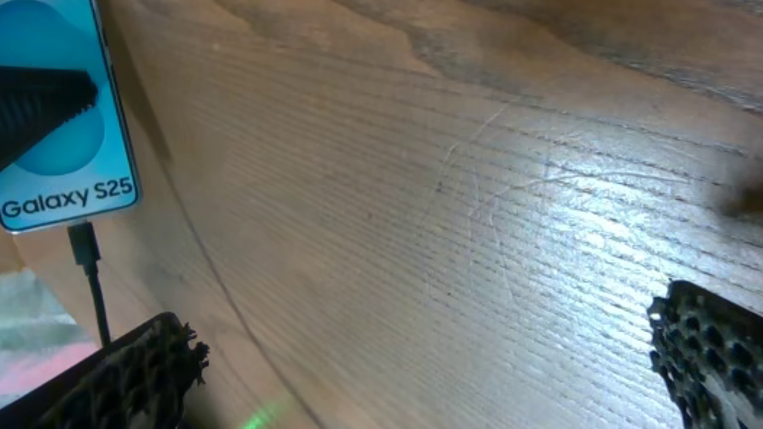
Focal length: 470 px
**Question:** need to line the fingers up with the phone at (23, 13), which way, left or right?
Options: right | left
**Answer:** left

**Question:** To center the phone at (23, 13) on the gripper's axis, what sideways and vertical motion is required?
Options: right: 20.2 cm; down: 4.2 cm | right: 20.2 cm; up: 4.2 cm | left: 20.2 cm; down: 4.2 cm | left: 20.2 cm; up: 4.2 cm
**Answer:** left: 20.2 cm; up: 4.2 cm

